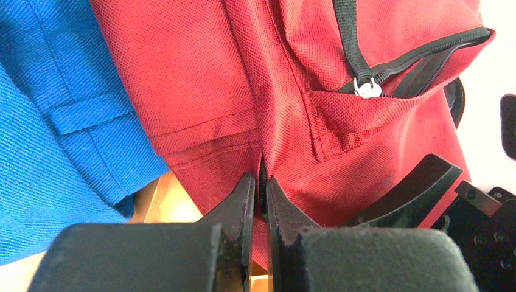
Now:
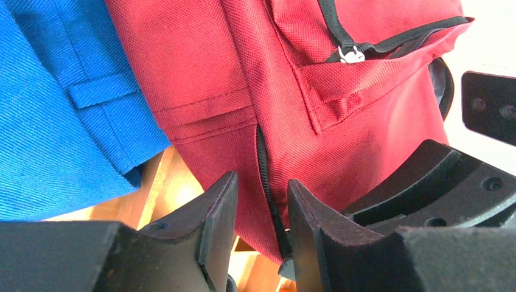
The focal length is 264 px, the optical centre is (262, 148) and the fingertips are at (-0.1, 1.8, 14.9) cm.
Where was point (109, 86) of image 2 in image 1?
[97, 108]
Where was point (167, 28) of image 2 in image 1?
[166, 42]
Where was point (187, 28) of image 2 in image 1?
[189, 43]
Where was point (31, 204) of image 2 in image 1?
[4, 247]
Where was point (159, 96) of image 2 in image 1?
[157, 119]
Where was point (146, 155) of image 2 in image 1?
[140, 184]
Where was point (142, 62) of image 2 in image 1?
[138, 81]
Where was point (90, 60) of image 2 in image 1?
[75, 78]
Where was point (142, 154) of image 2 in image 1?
[136, 183]
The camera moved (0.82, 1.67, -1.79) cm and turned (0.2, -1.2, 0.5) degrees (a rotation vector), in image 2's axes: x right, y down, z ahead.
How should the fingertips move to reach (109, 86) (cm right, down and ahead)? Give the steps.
Match in image 1: (97, 108)
Lens distortion: small
Corrected for the turn = (97, 108) rotated by (-0.2, 1.2, -0.5) degrees = (104, 111)
Parallax in y = 111 - 86 = 25 px
Pixels from centre = 111 - 148 = -37 px
Depth = (focal length · move down - pixels from centre · move ahead) / parallax = (264 · 1.67 - (-37) · (-1.79)) / 25 = (440.88 - 66.23) / 25 = 374.65 / 25 = 15.0 cm
Right of the camera = (x - centre x) · depth / focal length = (109 - 262) · 15.0 / 264 = -8.7 cm
Down from the camera = (y - centre y) · depth / focal length = (86 - 148) · 15.0 / 264 = -3.5 cm
From the fingertips = (right, down, depth) - fingertips = (-8.7, -3.5, 15.0) - (-0.1, 1.8, 14.9) = (-8.6, -5.3, 0.1) cm
Between the fingers? no
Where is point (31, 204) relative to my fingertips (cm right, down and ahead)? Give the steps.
Match in image 1: (4, 247)
Lens distortion: small
Corrected for the turn = (4, 247) rotated by (-0.2, 1.2, -0.5) degrees = (15, 248)
Parallax in y = 248 - 204 = 44 px
Pixels from centre = 248 - 148 = 100 px
Depth = (focal length · move down - pixels from centre · move ahead) / parallax = (264 · 1.67 - 100 · (-1.79)) / 44 = (440.88 - (-179)) / 44 = 619.88 / 44 = 14.1 cm
Right of the camera ≈ -12.5 cm
Down from the camera ≈ 3.0 cm
From the fingertips = (right, down, depth) - fingertips = (-12.5, 3.0, 14.1) - (-0.1, 1.8, 14.9) = (-12.4, 1.2, -0.8) cm
Between the fingers? no
